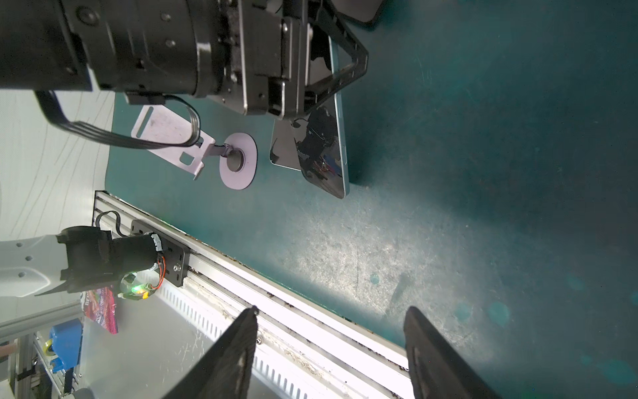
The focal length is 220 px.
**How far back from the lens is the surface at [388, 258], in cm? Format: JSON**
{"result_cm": 24.3}

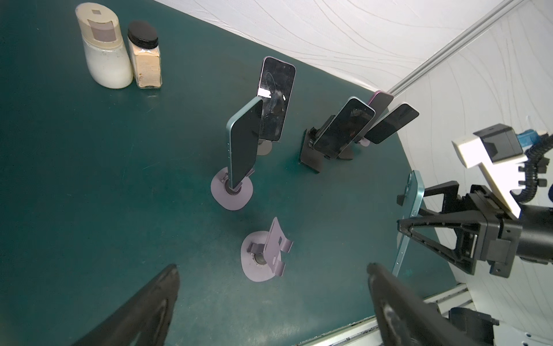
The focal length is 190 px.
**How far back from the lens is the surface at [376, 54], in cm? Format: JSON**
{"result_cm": 71.4}

